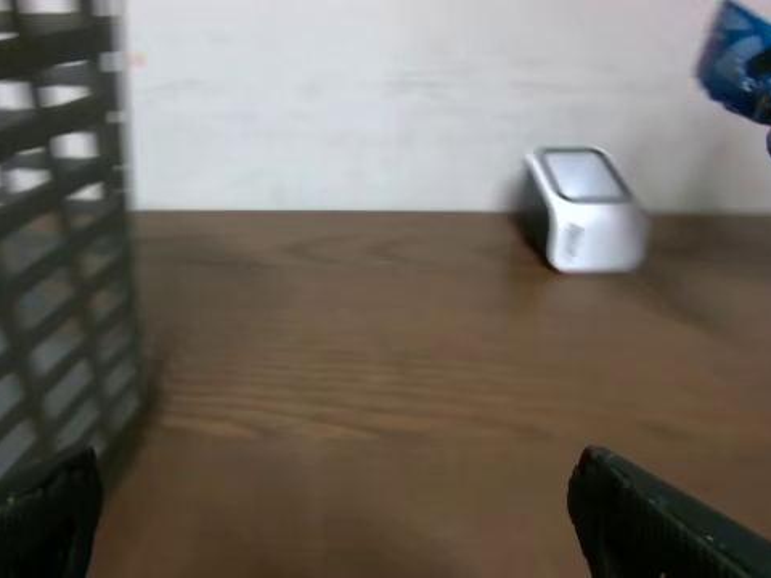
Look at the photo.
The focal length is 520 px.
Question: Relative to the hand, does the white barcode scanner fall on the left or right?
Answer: Right

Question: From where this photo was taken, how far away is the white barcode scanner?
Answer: 18.4 inches

